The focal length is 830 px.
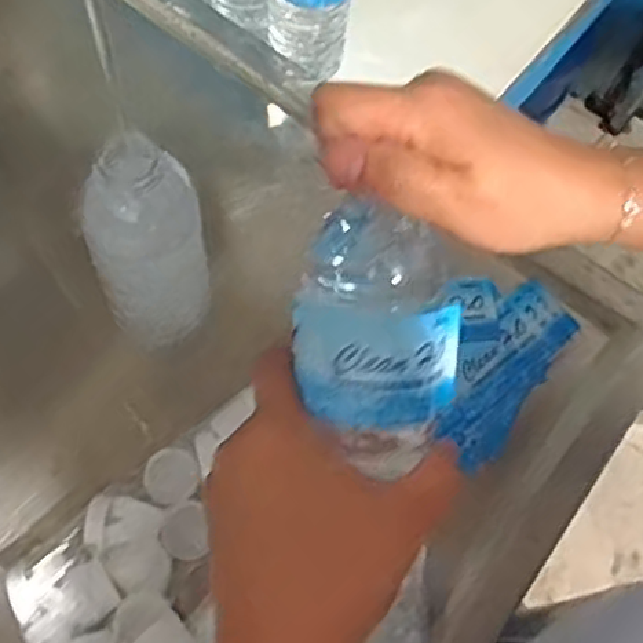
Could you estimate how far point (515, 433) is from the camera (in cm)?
54.5

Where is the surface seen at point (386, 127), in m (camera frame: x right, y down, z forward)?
(0.025, -0.076, 0.320)

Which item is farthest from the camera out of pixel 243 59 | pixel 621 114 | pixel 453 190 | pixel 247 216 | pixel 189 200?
pixel 621 114

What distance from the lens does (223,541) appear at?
1.076ft

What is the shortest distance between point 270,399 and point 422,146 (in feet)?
0.387

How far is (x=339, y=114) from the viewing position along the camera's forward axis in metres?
0.324

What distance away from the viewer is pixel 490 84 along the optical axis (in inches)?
27.44

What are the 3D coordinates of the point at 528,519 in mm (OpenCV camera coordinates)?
(124, 116, 529)

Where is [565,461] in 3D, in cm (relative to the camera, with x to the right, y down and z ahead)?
(15.2, 8.5, 54.7)

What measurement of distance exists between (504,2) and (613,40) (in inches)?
33.63

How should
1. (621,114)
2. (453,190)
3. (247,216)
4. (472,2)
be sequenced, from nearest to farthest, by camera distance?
(453,190), (247,216), (472,2), (621,114)

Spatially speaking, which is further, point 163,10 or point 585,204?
point 163,10

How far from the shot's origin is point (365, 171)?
30.9cm

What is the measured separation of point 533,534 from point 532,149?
280 millimetres

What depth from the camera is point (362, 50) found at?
27.34 inches

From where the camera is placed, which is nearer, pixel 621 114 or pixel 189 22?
pixel 189 22

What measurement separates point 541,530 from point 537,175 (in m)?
0.278

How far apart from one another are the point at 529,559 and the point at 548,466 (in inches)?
2.35

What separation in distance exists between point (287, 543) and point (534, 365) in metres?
0.288

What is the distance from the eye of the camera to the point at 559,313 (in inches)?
22.41

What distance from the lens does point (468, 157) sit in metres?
0.312

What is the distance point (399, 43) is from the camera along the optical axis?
696mm

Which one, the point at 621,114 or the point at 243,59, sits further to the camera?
the point at 621,114
